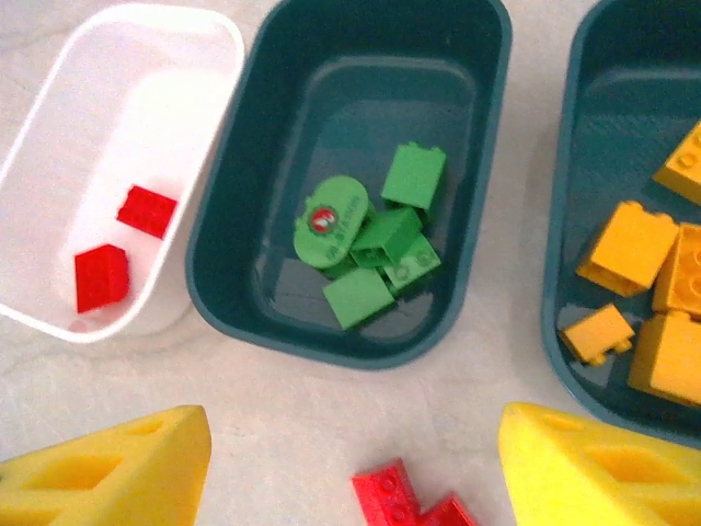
Question: Which one is less deep in the scene, pixel (32, 41) or pixel (79, 167)?
Answer: pixel (79, 167)

Question: How far does the white tub @ (44, 155) lie from the point of view of this shot? Roughly is fine.
Answer: 337 millimeters

Question: Tell me how far it is between the white tub @ (44, 155) and pixel (353, 346). Roughly is fine.
Answer: 287 millimeters

Question: How far from pixel (572, 256) is pixel (37, 204)? Roughly is fine.
Answer: 397 millimeters

Question: Which has the lower depth value, pixel (37, 436) or pixel (572, 256)?
Answer: pixel (572, 256)

Question: Estimate, in the real 3D scene, the distance from pixel (32, 41) to pixel (37, 436). Roughly is fine.
Answer: 390 millimeters

Question: Depth of pixel (690, 339) from the viewer? Roughly is fine.
Answer: 215 millimeters

